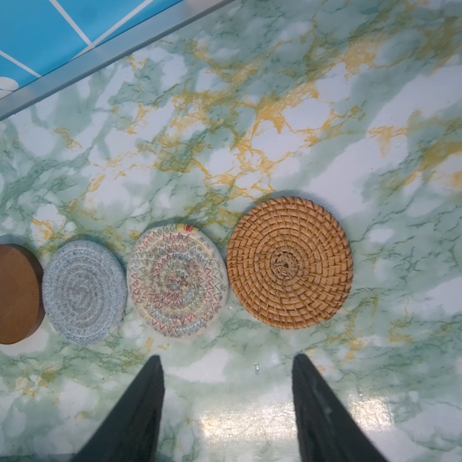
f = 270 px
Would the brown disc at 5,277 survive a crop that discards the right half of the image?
yes
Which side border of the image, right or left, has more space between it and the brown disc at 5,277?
right
